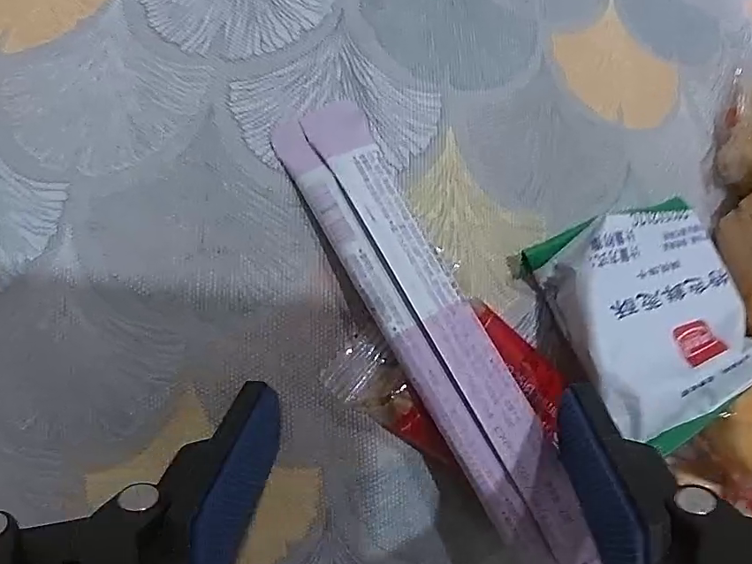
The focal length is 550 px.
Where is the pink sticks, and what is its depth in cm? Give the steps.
Location: (421, 332)
Opposite edges: (411, 379), (487, 334)
Size in pixels = √((487 - 411)² + (379 - 334)²) = 88 px
Real size ≈ 2.0 cm
Depth = focal length · real size / size in pixels = 550 · 2.0 / 88 = 12.5 cm
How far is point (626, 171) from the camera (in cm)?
16.7
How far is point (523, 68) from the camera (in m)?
0.16
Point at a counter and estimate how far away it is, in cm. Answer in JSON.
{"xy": [86, 156], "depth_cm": 11.2}
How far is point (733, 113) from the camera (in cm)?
18.8
